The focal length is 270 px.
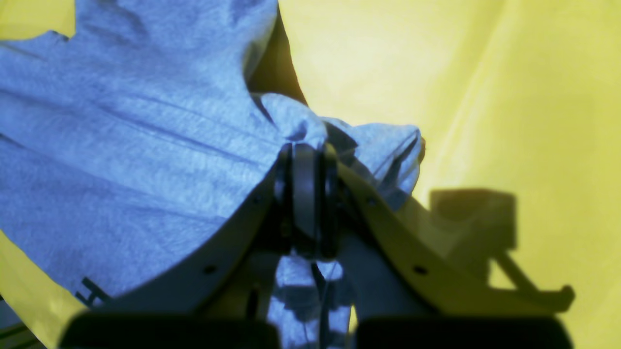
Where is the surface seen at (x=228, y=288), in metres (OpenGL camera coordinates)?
(-0.018, -0.024, -0.057)

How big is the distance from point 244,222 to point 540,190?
6.43 inches

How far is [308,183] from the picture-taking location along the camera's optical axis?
91 millimetres

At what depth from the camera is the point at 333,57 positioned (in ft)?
0.554

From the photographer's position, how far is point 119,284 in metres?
0.201

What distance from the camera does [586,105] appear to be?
142 mm

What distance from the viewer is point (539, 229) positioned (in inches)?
5.84

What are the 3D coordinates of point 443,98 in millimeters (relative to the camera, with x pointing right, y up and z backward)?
(77, 45, -157)

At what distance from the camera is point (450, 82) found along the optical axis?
0.156m

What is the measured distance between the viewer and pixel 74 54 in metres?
0.188

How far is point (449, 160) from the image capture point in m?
0.158

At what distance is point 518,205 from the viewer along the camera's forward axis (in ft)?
0.493

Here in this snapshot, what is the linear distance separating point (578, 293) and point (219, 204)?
214 millimetres

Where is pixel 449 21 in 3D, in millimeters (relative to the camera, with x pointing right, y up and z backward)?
(80, 90, -155)

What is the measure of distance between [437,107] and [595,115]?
0.081m

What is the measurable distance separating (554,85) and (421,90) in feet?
0.229

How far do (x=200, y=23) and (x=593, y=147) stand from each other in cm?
24.4

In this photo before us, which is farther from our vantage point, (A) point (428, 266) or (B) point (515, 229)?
(B) point (515, 229)

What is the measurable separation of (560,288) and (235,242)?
0.603 ft

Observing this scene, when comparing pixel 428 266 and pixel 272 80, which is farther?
pixel 272 80

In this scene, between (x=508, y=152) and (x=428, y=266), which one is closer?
(x=428, y=266)
